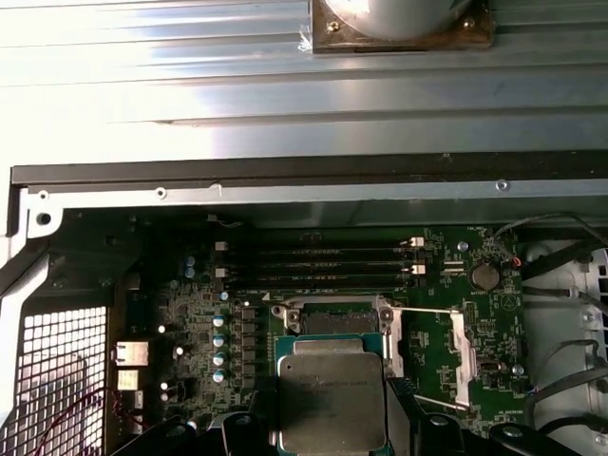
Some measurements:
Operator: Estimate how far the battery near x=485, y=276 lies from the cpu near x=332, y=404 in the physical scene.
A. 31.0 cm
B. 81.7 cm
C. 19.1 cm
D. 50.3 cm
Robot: C.
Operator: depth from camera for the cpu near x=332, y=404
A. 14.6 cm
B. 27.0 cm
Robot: A.
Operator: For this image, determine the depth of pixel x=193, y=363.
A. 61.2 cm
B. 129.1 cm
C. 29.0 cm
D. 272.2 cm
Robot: C.
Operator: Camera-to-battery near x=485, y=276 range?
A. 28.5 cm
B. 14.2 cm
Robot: A.
